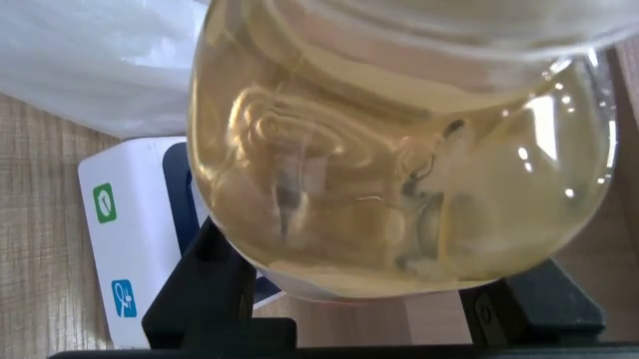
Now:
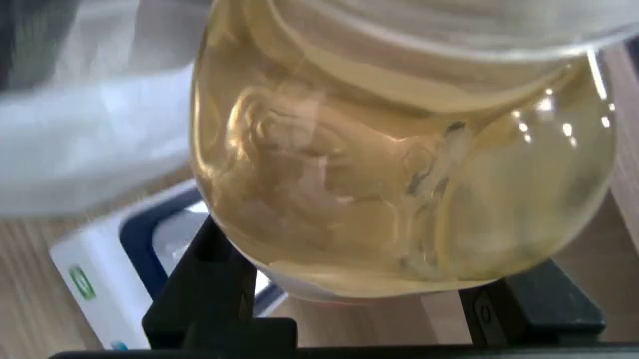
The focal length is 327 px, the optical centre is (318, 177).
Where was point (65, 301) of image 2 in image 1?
[76, 223]
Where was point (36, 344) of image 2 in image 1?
[31, 259]
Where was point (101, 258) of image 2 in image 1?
[143, 173]
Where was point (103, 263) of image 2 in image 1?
[143, 179]
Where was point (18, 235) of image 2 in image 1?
[52, 138]
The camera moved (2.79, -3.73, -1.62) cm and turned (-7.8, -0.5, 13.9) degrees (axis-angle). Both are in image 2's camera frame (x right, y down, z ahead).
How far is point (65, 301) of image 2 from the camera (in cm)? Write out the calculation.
Match in image 1: (76, 223)
Lens distortion: small
Without the rotation = (76, 223) rotated by (7.8, 0.5, -13.9) degrees = (98, 233)
Disparity in y = 233 - 301 = -68 px
Pixels from centre = 233 - 177 = 56 px
Depth = (focal length × move down - pixels from centre × move ahead) / disparity = (327 × (-3.73) - 56 × (-1.62)) / (-68) = (-1219.71 - (-90.72)) / (-68) = -1128.99 / (-68) = 16.6 cm
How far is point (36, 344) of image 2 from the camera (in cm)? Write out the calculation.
Match in image 1: (31, 259)
Lens distortion: small
Without the rotation = (31, 259) rotated by (7.8, 0.5, -13.9) degrees = (68, 276)
Disparity in y = 276 - 344 = -68 px
Pixels from centre = 276 - 177 = 99 px
Depth = (focal length × move down - pixels from centre × move ahead) / disparity = (327 × (-3.73) - 99 × (-1.62)) / (-68) = (-1219.71 - (-160.38)) / (-68) = -1059.33 / (-68) = 15.6 cm
